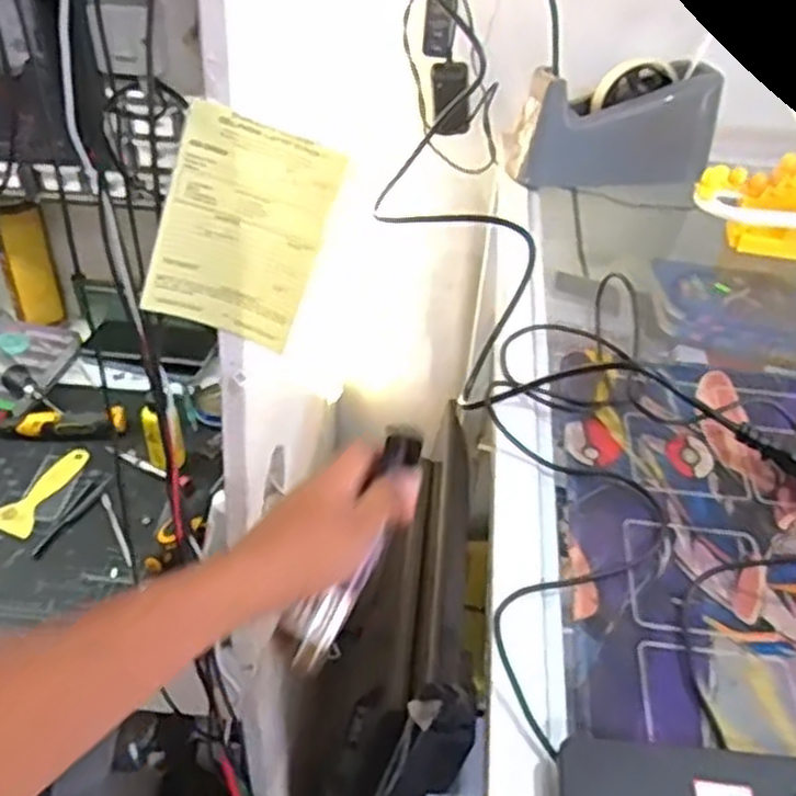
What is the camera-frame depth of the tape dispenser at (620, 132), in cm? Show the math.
Edge pixels: (510, 136), (715, 131)
True size across the line of sight ≈ 19.8 cm
Size in pixels = √((715 − 510)² + (136 − 131)²) = 205 px
Focal length ≈ 830 px
Depth = focal length × true size / size in pixels = 830 × 19.8 / 205 = 80.2 cm
